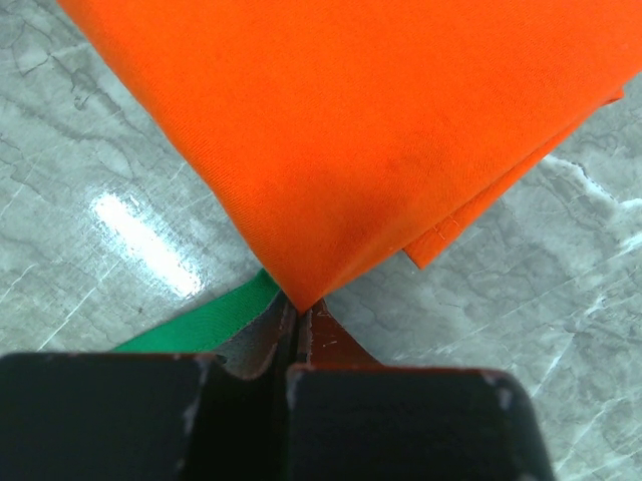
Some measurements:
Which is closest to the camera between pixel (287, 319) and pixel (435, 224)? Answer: Pixel (287, 319)
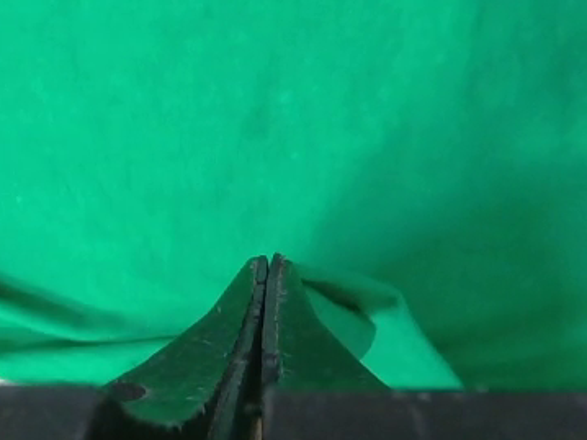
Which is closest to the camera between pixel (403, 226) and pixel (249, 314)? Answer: Pixel (249, 314)
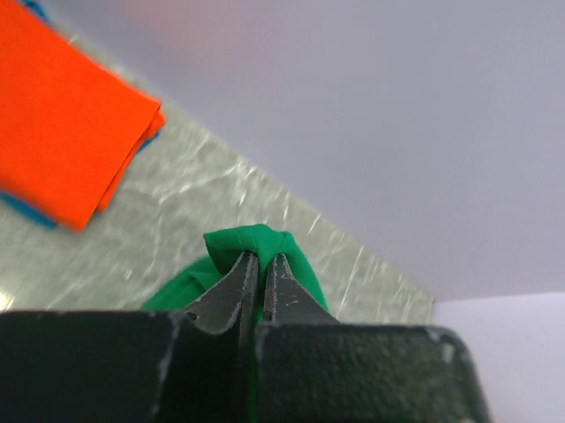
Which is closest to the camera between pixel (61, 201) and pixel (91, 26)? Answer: Pixel (61, 201)
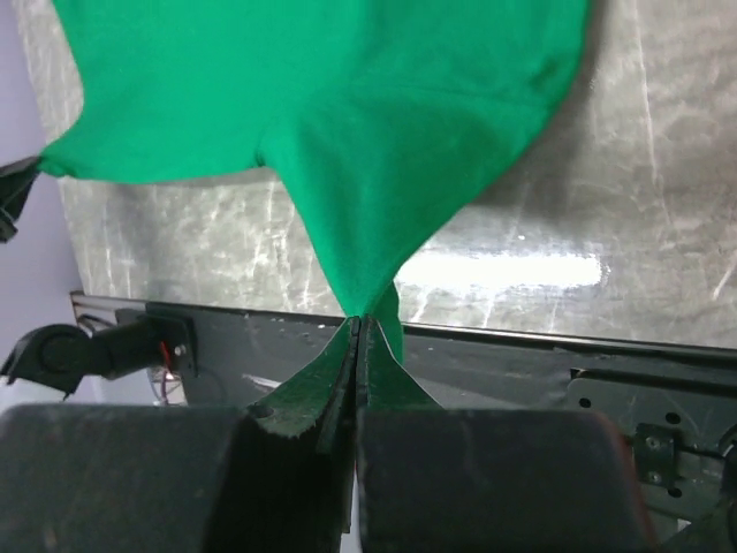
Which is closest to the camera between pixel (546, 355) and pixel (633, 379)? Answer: Pixel (633, 379)
